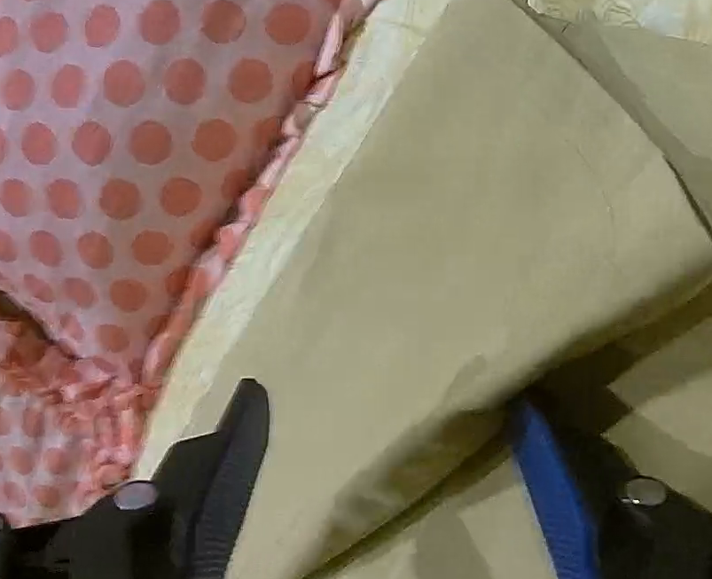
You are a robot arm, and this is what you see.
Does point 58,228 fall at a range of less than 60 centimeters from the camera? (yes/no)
Yes
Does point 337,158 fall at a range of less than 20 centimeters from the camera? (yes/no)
No
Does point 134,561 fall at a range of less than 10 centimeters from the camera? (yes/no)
Yes
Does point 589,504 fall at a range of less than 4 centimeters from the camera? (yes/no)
No
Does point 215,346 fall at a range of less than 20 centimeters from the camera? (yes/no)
No
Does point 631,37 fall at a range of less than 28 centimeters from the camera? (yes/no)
Yes
